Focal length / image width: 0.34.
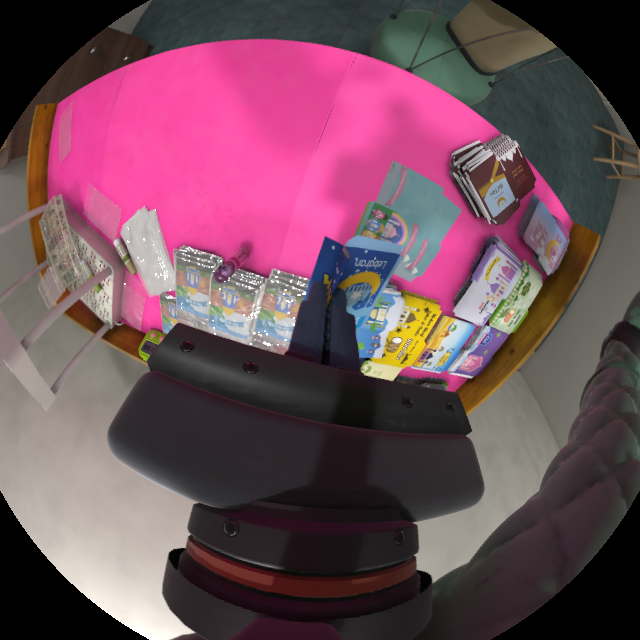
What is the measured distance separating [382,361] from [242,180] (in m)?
0.382

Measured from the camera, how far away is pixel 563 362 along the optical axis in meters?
0.978

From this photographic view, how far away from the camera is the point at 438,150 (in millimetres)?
196

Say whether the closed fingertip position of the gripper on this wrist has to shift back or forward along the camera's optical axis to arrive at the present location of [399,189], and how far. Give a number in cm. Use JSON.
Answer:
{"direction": "forward", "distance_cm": 8.5}

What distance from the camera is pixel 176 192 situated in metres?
0.244

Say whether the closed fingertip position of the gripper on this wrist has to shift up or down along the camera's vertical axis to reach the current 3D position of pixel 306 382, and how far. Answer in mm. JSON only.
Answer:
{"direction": "down", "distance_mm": 34}

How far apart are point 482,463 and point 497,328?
73.4 centimetres

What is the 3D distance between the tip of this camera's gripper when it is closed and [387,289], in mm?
174

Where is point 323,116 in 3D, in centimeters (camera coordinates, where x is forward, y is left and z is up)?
(18.7, -0.4, 25.2)

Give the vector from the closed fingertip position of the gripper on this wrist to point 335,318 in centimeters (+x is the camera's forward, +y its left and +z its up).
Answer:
(-3.6, -0.4, -1.5)

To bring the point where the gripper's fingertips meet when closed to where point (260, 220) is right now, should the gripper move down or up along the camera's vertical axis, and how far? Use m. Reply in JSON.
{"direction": "up", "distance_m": 0.122}

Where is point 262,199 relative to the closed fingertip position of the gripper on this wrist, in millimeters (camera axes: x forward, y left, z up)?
(105, 82, 146)

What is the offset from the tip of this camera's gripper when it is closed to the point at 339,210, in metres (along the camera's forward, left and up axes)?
(0.110, -0.022, 0.128)

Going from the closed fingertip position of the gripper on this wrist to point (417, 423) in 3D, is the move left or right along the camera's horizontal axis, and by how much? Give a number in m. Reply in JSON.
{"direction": "right", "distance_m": 0.026}

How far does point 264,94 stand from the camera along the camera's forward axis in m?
0.166

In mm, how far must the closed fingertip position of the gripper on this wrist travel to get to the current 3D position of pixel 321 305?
31

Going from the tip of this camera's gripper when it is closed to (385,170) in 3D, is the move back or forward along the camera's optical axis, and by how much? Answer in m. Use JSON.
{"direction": "forward", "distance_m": 0.073}

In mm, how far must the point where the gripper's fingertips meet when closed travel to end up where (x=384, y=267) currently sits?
58

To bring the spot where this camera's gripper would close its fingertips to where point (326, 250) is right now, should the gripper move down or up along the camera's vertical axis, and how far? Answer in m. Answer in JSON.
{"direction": "up", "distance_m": 0.030}

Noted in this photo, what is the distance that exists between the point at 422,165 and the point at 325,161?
0.127 m
